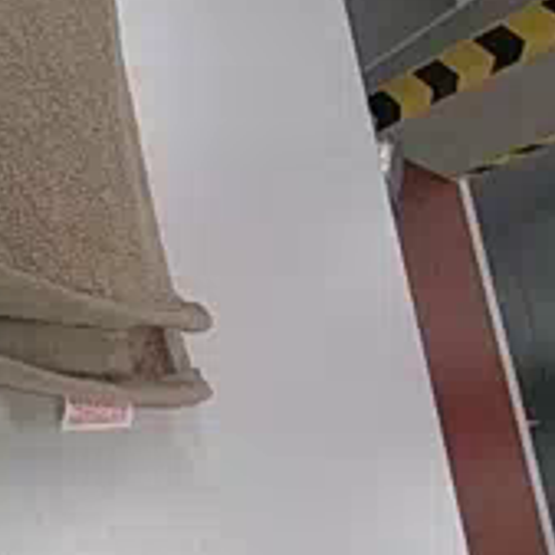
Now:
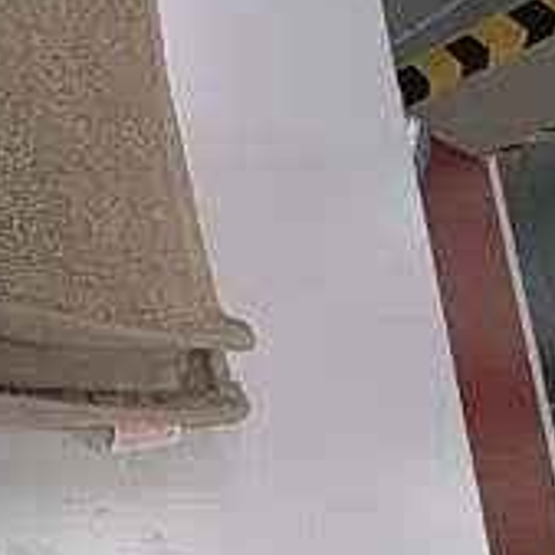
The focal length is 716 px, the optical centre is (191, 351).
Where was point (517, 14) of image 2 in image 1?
[484, 41]
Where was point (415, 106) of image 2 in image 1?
[387, 130]
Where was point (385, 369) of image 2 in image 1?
[367, 413]
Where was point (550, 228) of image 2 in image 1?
[521, 246]
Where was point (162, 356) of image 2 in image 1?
moved
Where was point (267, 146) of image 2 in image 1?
[243, 191]
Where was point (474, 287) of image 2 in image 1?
[450, 307]
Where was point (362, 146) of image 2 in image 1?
[338, 186]
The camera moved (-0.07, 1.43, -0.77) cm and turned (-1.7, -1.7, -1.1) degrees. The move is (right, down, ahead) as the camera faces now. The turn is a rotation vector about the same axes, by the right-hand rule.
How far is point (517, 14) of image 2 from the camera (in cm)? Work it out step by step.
In image 1: (484, 41)
Lens distortion: small
Corrected for the turn = (484, 41) rotated by (1.7, 1.7, 1.1) degrees = (520, 17)
Parallax in x = 520 - 517 = 3 px, too small to triangulate
Depth by eye ≈ 195.3 cm
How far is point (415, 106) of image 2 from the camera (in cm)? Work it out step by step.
In image 1: (387, 130)
Lens distortion: small
Corrected for the turn = (387, 130) rotated by (1.7, 1.7, 1.1) degrees = (417, 109)
Parallax in y = 109 - 106 = 3 px, too small to triangulate
Depth by eye ≈ 226.5 cm
